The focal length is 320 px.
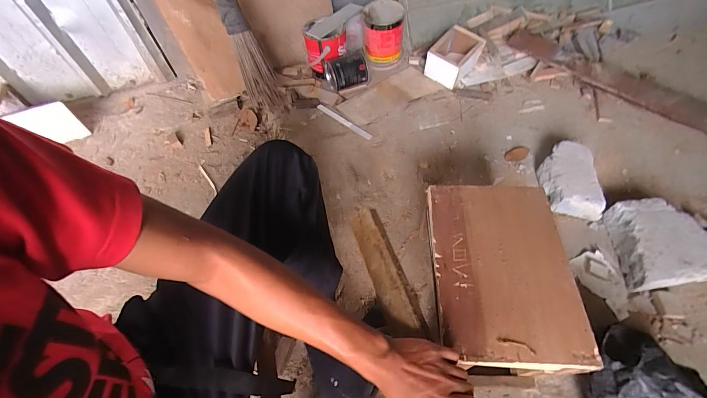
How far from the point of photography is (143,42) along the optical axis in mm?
1181

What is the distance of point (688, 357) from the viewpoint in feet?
2.097

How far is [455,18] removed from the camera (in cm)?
126.0

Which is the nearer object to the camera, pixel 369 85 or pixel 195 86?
pixel 369 85

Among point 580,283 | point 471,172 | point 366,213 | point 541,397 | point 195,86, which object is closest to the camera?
point 366,213

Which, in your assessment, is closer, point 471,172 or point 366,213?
point 366,213

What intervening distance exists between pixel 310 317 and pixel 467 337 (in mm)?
258

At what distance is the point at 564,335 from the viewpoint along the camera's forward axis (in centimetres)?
47.7

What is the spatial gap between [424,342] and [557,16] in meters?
1.487

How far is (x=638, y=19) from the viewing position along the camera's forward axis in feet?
4.112

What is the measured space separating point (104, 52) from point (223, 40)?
0.535 m

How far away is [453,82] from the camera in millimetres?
1104

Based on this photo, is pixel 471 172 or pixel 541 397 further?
pixel 471 172

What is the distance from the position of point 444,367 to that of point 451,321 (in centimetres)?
11.0

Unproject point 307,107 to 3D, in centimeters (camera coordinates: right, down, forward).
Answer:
(-16.2, -32.1, 111.9)

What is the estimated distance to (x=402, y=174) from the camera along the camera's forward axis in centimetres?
93.8

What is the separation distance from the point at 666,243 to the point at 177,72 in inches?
63.68

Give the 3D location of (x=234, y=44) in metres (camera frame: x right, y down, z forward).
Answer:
(-0.376, -0.490, 1.011)

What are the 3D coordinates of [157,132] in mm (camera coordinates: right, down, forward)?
(-705, -238, 1150)

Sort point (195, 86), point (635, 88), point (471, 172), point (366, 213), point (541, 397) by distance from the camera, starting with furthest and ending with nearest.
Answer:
1. point (195, 86)
2. point (635, 88)
3. point (471, 172)
4. point (541, 397)
5. point (366, 213)

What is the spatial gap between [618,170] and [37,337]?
3.913 ft

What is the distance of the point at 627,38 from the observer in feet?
3.916

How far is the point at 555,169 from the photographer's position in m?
0.841
